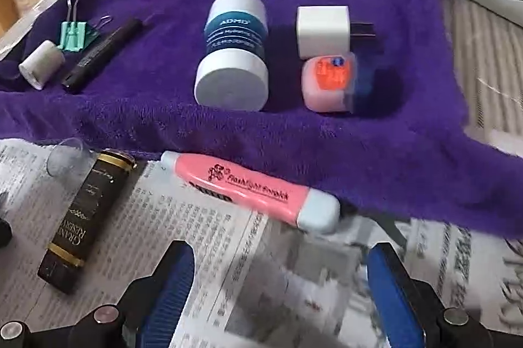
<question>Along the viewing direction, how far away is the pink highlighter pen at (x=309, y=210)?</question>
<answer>approx. 13.4cm</answer>
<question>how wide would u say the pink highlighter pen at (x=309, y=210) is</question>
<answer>approx. 1.6cm</answer>
